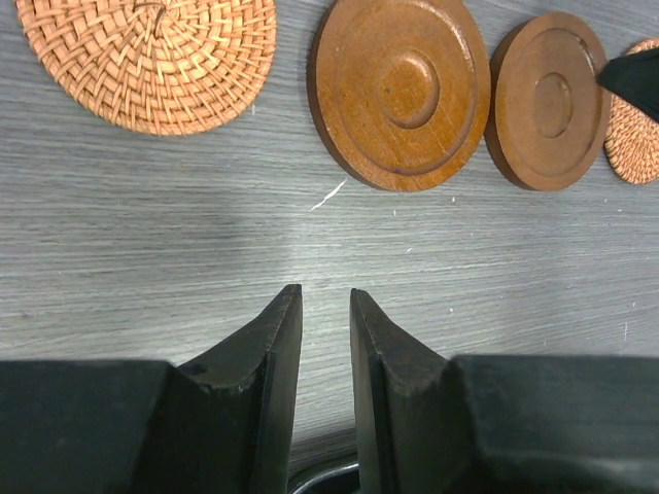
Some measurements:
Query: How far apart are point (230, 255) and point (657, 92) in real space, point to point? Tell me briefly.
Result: In the real scene, point (230, 255) and point (657, 92) are separated by 0.227 m, point to point.
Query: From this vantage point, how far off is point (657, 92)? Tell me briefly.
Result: The estimated depth of point (657, 92) from the camera is 0.199 m.
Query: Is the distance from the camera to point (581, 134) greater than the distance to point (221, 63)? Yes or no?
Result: Yes
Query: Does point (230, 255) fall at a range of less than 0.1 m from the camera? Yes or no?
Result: No
